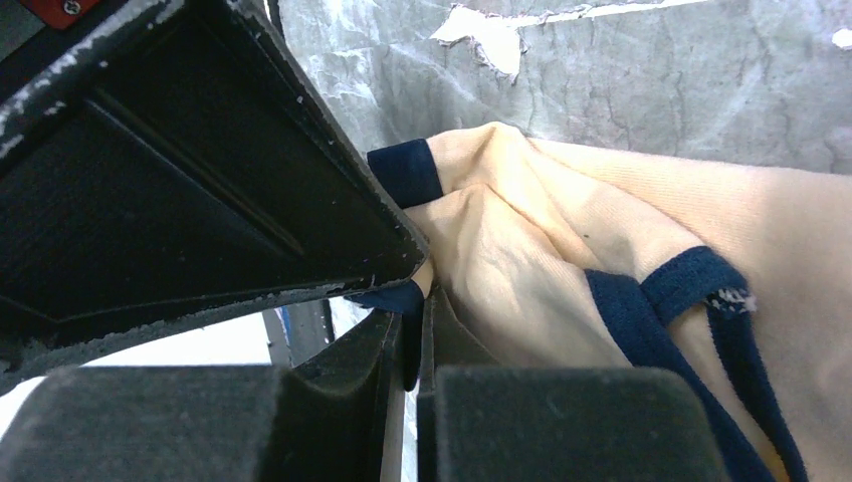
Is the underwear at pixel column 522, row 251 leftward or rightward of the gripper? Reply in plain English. Right.
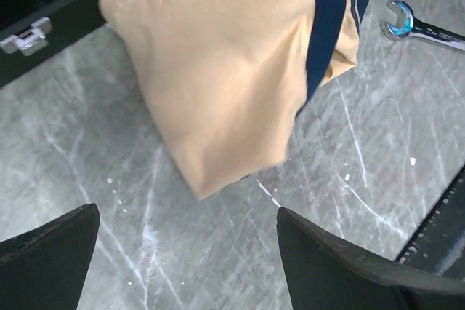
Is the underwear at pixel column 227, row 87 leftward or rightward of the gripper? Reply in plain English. Right.
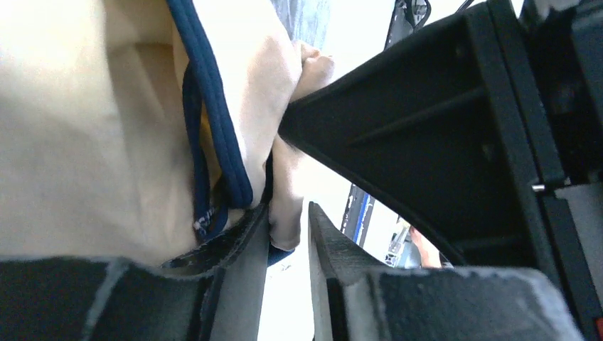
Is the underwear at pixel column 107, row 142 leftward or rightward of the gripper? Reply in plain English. Left.
